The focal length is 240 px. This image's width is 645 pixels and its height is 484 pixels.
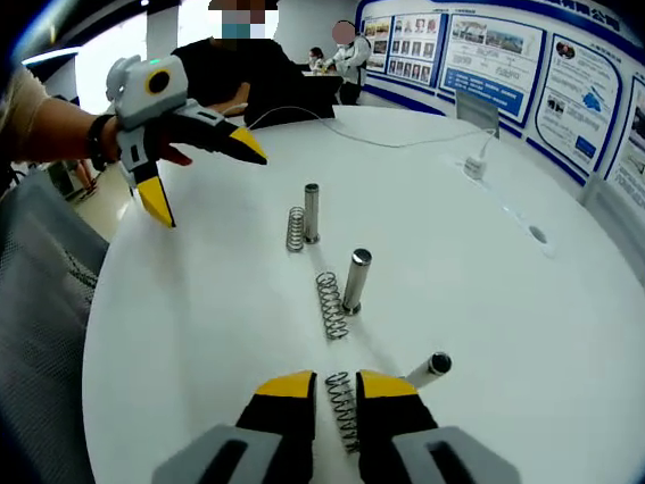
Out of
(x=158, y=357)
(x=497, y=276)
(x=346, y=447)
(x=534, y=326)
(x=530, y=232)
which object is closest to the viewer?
(x=346, y=447)

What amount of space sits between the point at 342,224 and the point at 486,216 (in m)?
0.214

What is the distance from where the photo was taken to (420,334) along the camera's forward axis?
6.24 inches

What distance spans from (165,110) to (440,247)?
0.327 meters

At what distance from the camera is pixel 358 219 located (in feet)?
0.834

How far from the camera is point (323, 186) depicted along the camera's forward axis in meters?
0.301

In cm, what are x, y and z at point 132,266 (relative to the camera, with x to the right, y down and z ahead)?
(-20.0, 2.1, 19.3)

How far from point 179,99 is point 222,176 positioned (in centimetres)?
14.4

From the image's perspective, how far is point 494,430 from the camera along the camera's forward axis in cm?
9.5

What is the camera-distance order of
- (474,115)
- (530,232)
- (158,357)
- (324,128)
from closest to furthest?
(158,357) < (530,232) < (324,128) < (474,115)

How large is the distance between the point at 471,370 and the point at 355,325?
0.321ft

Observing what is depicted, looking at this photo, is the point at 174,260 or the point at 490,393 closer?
the point at 490,393

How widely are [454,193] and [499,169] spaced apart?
0.931 ft

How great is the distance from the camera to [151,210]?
14.8cm

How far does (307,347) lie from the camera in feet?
0.495

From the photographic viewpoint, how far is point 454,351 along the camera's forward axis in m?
0.146

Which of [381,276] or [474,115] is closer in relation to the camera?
[381,276]

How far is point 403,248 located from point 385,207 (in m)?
0.068

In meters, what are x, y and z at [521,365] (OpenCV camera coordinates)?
(0.167, 0.101, 0.129)

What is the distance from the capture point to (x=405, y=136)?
1.638 feet

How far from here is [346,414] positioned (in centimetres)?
11.7

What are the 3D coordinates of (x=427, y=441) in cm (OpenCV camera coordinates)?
(2.7, 5.3, 4.3)

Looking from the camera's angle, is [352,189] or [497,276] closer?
[497,276]
